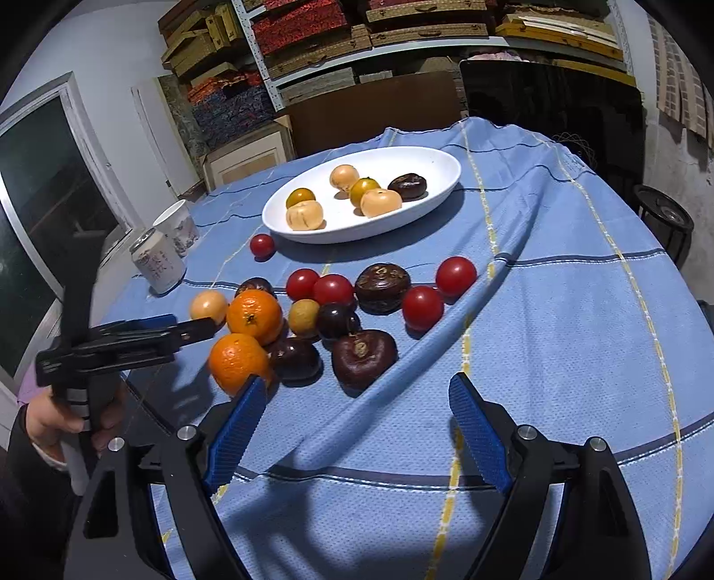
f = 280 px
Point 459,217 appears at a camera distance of 10.5 inches.
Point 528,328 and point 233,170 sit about 64.0 inches from each other.
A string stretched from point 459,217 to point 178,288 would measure 15.2 inches.
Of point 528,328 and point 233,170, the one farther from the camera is point 233,170.
